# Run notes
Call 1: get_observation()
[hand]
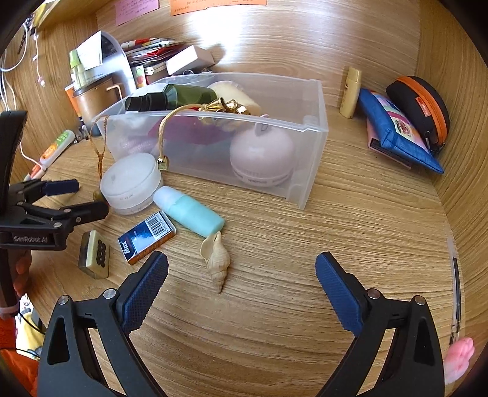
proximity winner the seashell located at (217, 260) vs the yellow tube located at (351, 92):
the seashell
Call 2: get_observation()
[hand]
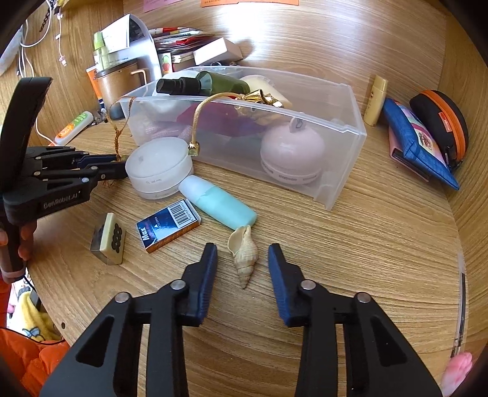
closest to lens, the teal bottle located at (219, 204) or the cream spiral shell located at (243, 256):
the cream spiral shell
